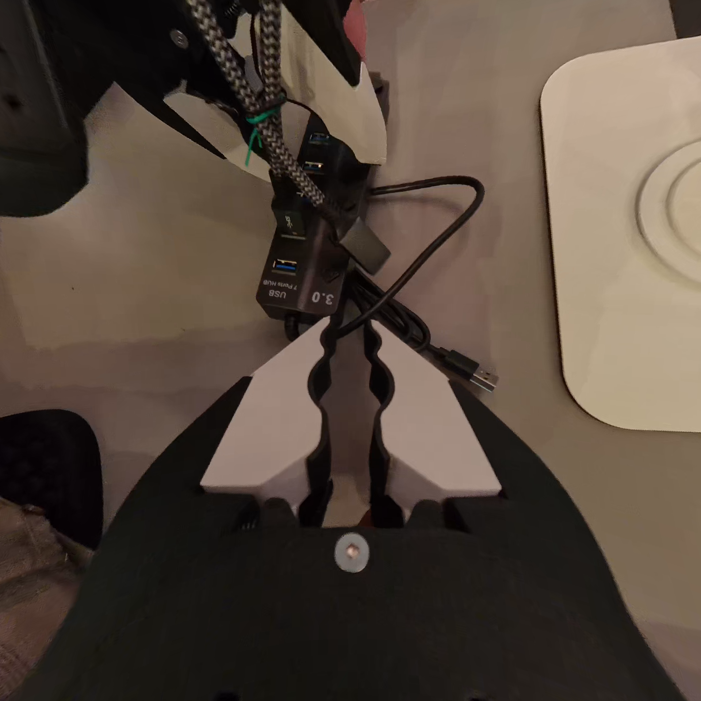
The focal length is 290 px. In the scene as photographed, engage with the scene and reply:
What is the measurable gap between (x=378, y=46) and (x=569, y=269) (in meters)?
0.215

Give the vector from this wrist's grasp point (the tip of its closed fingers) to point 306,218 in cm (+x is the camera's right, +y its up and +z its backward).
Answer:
(-2.5, 5.9, -1.1)

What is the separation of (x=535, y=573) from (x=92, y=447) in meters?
0.267

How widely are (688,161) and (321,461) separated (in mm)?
247

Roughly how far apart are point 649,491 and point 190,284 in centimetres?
30.3

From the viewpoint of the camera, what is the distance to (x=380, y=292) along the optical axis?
176mm

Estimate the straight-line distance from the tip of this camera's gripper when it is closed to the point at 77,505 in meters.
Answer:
0.217

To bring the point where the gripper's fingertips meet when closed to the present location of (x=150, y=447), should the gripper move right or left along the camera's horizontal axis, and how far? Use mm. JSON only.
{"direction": "left", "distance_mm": 139}

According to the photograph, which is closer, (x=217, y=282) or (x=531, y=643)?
(x=531, y=643)

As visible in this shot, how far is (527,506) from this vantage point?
0.061 m

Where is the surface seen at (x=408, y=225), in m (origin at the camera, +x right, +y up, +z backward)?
(0.038, 0.082, -0.193)

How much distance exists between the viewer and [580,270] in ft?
0.544

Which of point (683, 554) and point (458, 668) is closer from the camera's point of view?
point (458, 668)

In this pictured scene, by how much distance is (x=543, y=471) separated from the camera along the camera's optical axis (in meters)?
0.067

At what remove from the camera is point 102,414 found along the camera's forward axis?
214 millimetres

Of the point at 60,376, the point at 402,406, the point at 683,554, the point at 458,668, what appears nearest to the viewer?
the point at 458,668

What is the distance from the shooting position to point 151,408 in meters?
0.208

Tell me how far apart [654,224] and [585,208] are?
0.034 metres

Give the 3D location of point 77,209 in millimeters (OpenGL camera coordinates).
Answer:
(-231, 120, -249)

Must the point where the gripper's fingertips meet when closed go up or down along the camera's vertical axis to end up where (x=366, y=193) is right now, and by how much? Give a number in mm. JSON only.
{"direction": "up", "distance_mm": 80}

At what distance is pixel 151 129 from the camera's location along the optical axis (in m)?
0.248

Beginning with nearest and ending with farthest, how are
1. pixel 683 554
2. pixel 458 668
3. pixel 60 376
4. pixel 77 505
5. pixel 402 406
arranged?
pixel 458 668, pixel 402 406, pixel 683 554, pixel 77 505, pixel 60 376

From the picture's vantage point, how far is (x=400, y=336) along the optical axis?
17.9cm

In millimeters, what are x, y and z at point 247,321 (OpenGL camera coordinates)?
(-72, 20, -205)

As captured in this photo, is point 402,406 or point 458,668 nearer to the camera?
point 458,668

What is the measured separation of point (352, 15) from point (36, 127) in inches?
5.76

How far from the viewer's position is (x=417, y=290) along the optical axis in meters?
0.186
